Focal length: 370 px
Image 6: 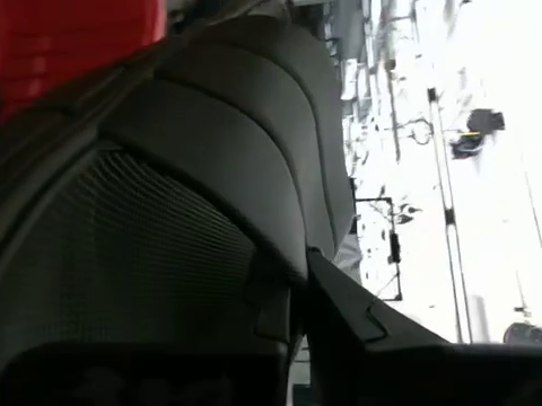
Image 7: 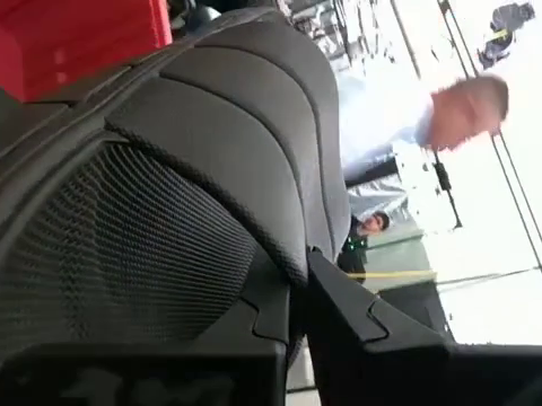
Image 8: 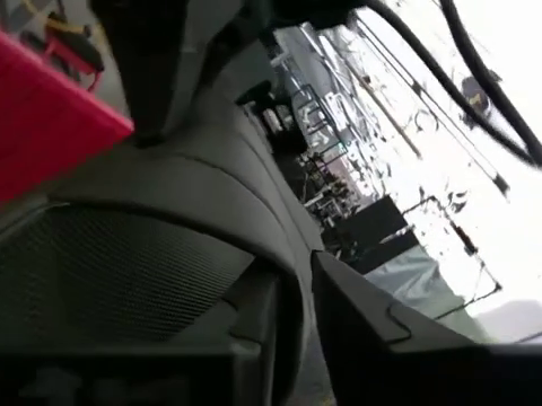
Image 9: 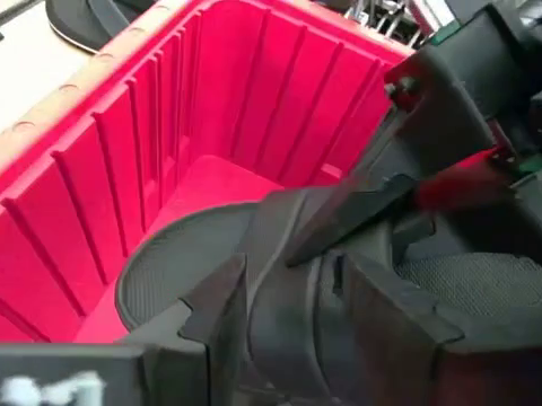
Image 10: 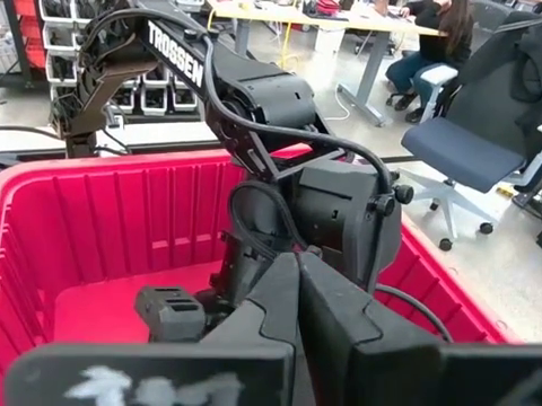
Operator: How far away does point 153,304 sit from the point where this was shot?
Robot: Approx. 24.8 cm.
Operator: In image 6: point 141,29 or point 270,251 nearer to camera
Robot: Point 270,251.
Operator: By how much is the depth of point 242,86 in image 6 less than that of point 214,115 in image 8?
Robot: 3.5 cm.
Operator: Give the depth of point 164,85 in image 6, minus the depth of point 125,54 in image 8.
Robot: -3.8 cm.
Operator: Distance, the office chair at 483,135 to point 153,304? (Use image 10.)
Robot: Approx. 221.5 cm.
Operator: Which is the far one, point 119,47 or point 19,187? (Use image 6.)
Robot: Point 119,47.
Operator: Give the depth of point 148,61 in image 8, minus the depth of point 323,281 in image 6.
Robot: 5.0 cm.
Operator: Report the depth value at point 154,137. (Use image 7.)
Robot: Approx. 8.4 cm.
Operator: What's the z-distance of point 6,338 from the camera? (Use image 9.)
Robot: Approx. 19.5 cm.
